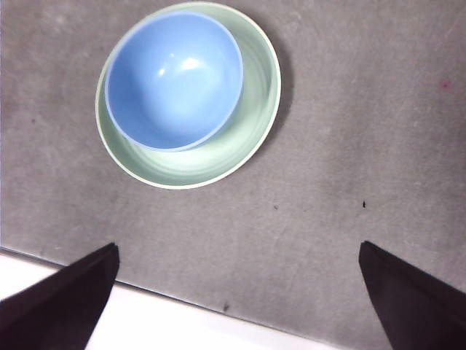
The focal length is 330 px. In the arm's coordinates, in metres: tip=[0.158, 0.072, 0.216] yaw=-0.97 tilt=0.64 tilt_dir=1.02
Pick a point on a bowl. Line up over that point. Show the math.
Bowl: pixel (173, 80)
Going straight down, the gripper lands at: (298, 247)
Gap right in the picture ≈ -0.133 m
Gap up in the picture ≈ 0.182 m
Picture right, in the arm's axes = (cos(yaw), sin(yaw)) = (cos(-0.97), sin(-0.97)) = (0.565, -0.825)
Picture up, in the arm's axes = (-sin(yaw), cos(yaw)) = (0.825, 0.565)
Move = gap right * picture right + gap up * picture up = -0.133 * (0.565, -0.825) + 0.182 * (0.825, 0.565) = (0.075, 0.213) m
Target = tip + move = (0.158, 0.072) + (0.075, 0.213) = (0.233, 0.285) m
Length of the move = sqrt(0.075^2 + 0.213^2) = 0.226 m
Already lined up (within 0.02 m)? 0.226 >= 0.02, so no
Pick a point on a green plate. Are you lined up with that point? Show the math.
Green plate: pixel (201, 165)
Going straight down, the gripper lands at: (298, 247)
Gap right in the picture ≈ -0.097 m
Gap up in the picture ≈ 0.083 m
Picture right, in the arm's axes = (cos(yaw), sin(yaw)) = (cos(-0.97), sin(-0.97)) = (0.565, -0.825)
Picture up, in the arm's axes = (-sin(yaw), cos(yaw)) = (0.825, 0.565)
Move = gap right * picture right + gap up * picture up = -0.097 * (0.565, -0.825) + 0.083 * (0.825, 0.565) = (0.014, 0.127) m
Target = tip + move = (0.158, 0.072) + (0.014, 0.127) = (0.172, 0.199) m
Length of the move = sqrt(0.014^2 + 0.127^2) = 0.128 m
Lined up (within 0.02 m)? 0.128 >= 0.02, so no
